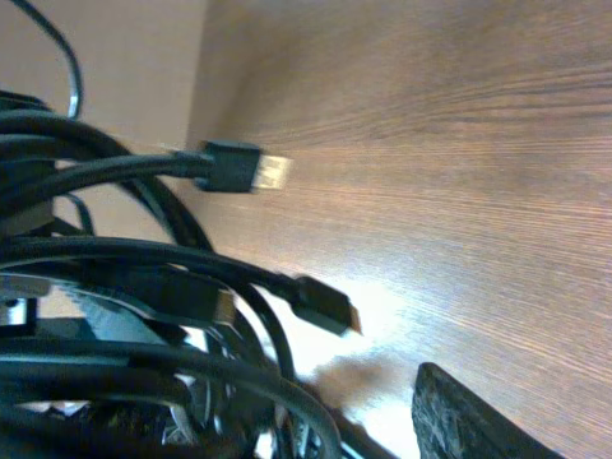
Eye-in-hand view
Of the point at <446, 398> and the point at <416, 54>, the one in front from the camera's view is the point at <446, 398>.
From where the picture was taken, the point at <439, 301> is about 378 mm away.
Of the two, the point at <504, 153> and the point at <102, 194>, the farther is the point at <102, 194>.
